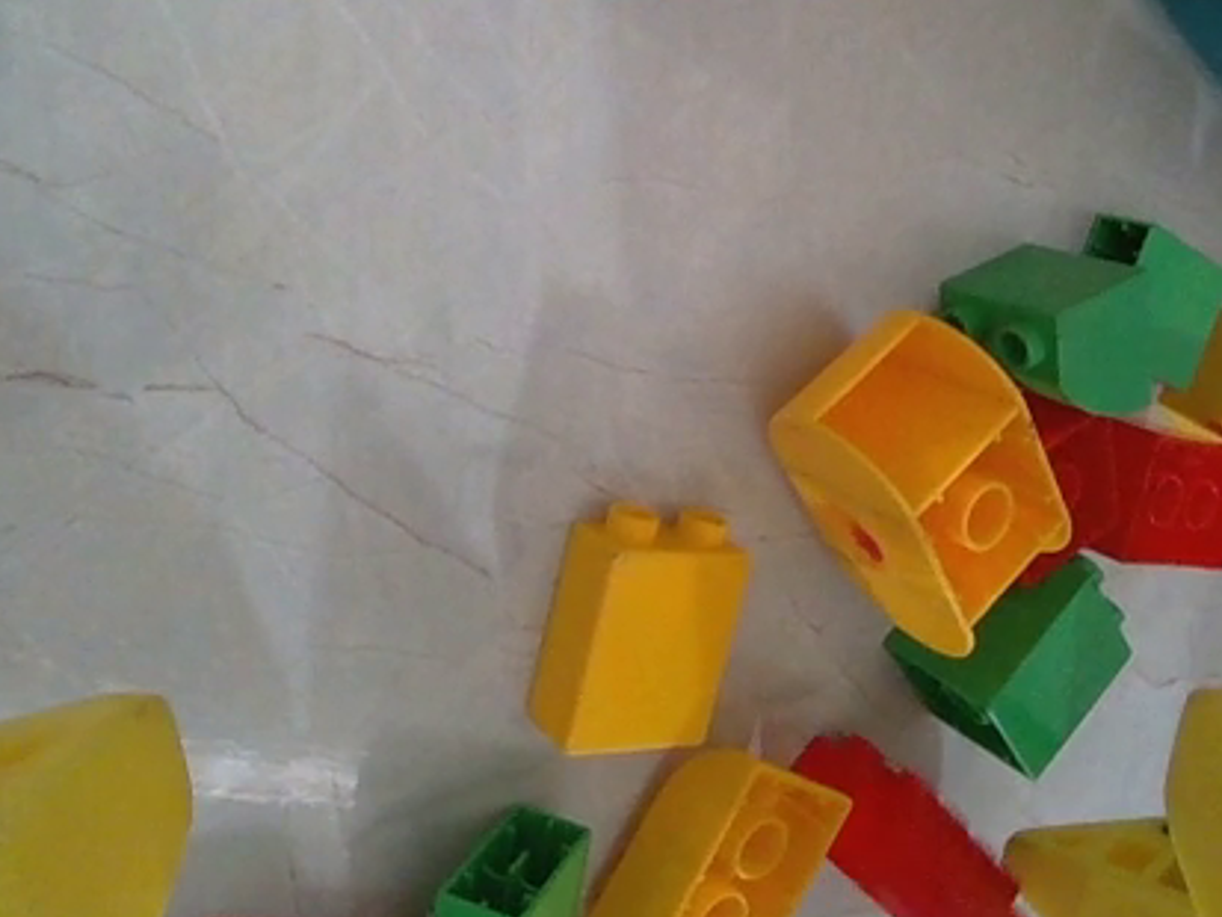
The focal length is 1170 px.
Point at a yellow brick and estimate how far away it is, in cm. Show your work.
Position in the image: (640, 628)
Edge pixels: (611, 752), (666, 518)
Size in the image = sqrt((666 - 611)^2 + (752 - 518)^2) = 240 px
Actual size: about 4.2 cm
Distance = focal length * actual size / size in the image = 1170 * 4.2 / 240 = 20.5 cm
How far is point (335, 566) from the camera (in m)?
0.187
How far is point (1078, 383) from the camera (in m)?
0.233
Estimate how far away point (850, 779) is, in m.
0.247
